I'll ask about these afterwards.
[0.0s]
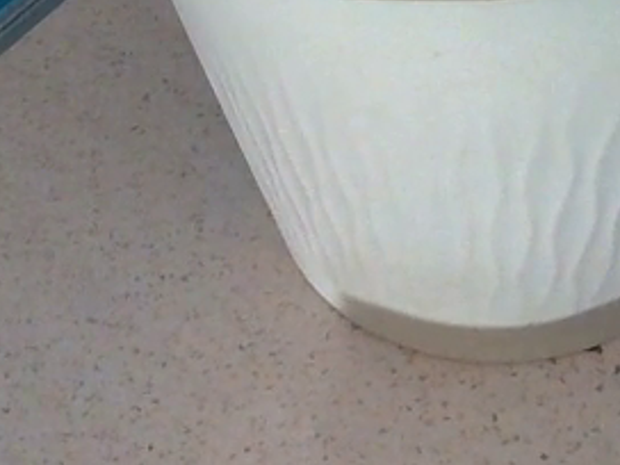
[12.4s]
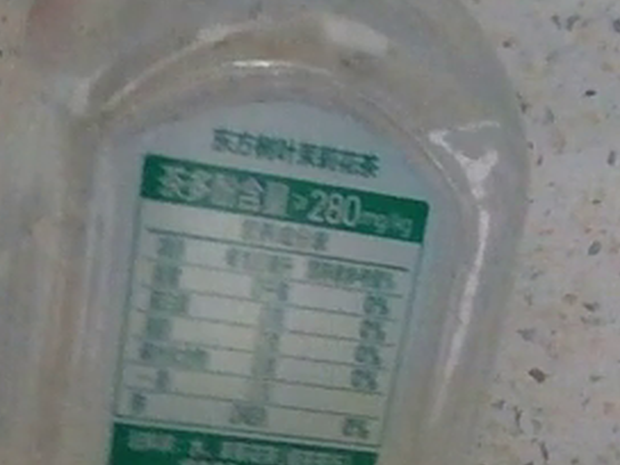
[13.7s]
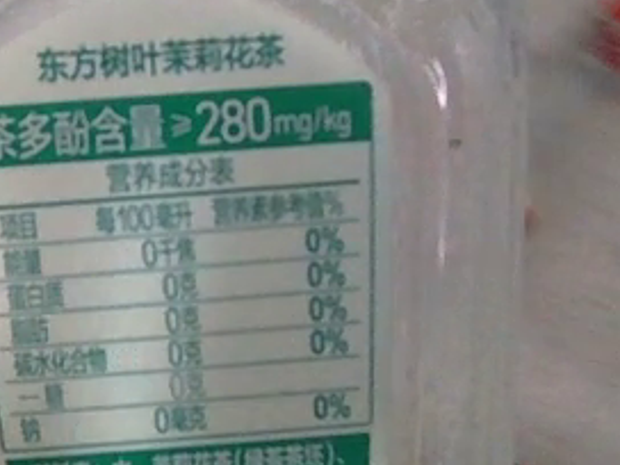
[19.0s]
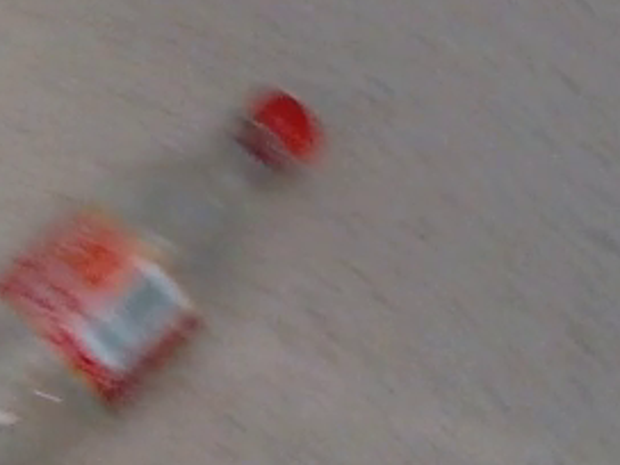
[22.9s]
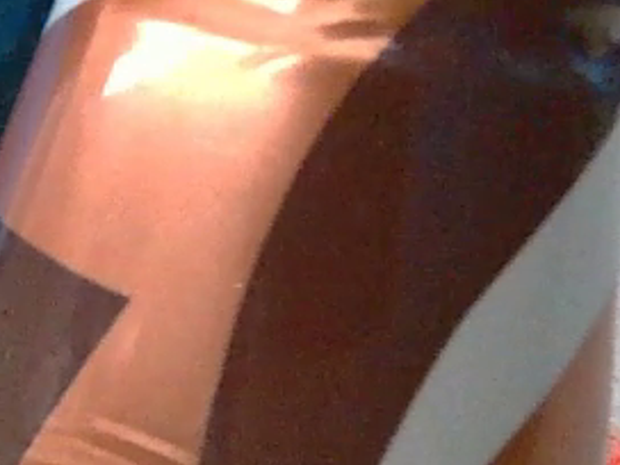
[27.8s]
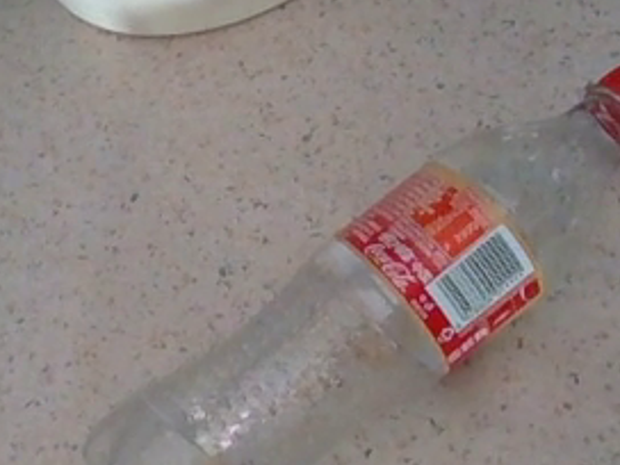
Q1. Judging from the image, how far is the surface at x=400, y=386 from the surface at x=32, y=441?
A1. 0.160 metres.

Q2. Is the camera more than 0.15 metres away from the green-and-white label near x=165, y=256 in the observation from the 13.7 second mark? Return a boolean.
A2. False

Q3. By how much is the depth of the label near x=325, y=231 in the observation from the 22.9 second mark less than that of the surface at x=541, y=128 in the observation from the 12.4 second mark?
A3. 0.094 metres.

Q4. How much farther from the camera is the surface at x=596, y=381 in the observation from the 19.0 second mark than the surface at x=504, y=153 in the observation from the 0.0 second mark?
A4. 0.080 metres.

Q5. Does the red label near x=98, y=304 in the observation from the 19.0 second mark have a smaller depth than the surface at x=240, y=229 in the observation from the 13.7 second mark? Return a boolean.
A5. False

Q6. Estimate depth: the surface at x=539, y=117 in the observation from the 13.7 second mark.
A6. 0.350 metres.

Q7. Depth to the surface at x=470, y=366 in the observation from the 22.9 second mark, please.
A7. 0.055 metres.

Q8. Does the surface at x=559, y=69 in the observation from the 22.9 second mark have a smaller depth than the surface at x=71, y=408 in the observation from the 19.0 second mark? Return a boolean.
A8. True

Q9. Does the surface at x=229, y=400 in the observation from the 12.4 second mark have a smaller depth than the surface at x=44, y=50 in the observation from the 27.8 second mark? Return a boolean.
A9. True

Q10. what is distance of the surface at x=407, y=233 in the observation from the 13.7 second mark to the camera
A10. 0.066 metres.

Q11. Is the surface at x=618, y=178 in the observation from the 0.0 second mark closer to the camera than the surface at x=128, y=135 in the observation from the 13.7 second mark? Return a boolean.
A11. False

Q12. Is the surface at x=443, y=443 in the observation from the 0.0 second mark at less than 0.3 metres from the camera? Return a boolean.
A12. False

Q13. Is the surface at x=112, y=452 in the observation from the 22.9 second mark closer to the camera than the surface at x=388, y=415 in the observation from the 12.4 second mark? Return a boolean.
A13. True

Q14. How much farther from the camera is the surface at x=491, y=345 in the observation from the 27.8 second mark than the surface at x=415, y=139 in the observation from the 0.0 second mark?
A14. 0.072 metres.

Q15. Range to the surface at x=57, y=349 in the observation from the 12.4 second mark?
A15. 0.083 metres.

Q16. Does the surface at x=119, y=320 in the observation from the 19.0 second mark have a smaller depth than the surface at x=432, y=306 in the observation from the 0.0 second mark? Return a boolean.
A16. True

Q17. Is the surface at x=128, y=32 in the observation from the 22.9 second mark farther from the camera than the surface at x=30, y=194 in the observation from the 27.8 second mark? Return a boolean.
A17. False

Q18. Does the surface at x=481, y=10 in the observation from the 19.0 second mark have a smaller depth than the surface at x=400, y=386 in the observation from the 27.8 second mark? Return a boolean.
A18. False

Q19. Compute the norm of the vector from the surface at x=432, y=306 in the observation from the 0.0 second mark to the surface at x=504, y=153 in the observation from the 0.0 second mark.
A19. 0.116 metres.

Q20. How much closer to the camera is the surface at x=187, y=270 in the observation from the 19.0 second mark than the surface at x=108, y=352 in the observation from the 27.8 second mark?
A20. 0.082 metres.

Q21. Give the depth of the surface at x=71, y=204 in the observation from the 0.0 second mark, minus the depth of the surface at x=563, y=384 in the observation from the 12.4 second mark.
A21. 0.356 metres.

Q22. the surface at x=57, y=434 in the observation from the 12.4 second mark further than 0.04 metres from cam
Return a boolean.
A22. True

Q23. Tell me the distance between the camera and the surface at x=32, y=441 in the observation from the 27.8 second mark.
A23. 0.365 metres.

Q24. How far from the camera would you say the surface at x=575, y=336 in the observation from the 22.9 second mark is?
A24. 0.059 metres.

